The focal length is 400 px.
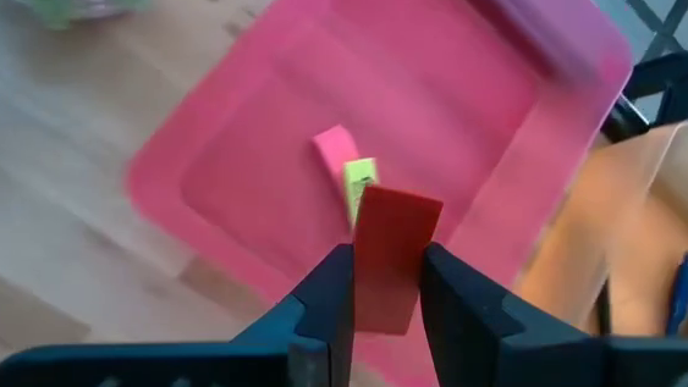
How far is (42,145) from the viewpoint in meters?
0.211

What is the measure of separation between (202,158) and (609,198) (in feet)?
0.907

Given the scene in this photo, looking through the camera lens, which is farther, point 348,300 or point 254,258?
point 254,258

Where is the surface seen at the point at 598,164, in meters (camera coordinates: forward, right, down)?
(0.311, 0.204, -0.024)

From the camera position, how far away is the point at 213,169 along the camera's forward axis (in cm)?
23.6

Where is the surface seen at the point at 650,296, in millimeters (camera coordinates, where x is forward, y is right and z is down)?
(332, 265, 88)

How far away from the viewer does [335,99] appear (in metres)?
0.259

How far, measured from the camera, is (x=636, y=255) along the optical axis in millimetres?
330

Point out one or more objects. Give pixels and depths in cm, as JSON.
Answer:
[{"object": "red eraser", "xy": [389, 256], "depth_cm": 10.4}]

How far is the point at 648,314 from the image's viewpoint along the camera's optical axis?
33.1cm

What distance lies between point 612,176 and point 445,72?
0.146 m

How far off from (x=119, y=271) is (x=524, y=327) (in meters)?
0.219

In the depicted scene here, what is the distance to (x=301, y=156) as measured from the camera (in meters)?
0.251

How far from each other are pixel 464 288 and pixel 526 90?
0.274m

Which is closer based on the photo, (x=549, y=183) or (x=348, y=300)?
(x=348, y=300)

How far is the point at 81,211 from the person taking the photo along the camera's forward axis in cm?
21.5

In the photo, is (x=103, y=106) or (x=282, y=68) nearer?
(x=103, y=106)

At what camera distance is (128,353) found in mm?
36
